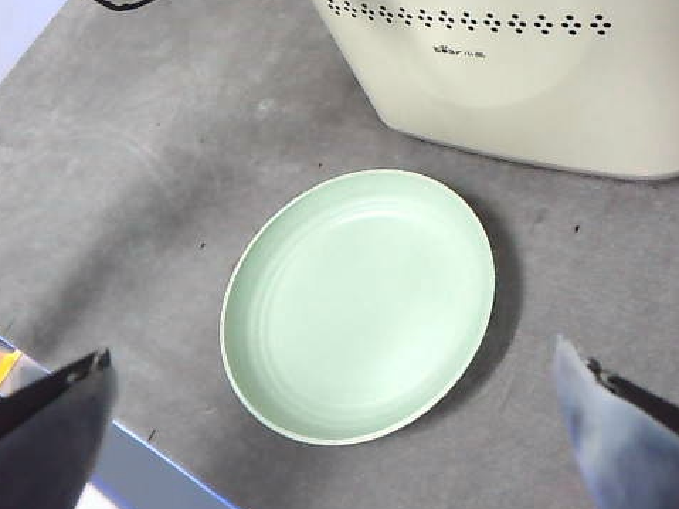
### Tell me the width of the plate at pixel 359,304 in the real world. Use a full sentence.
The plate at pixel 359,304 has a width of 0.197 m.

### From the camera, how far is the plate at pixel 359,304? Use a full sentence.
In this image, the depth of the plate at pixel 359,304 is roughly 0.441 m.

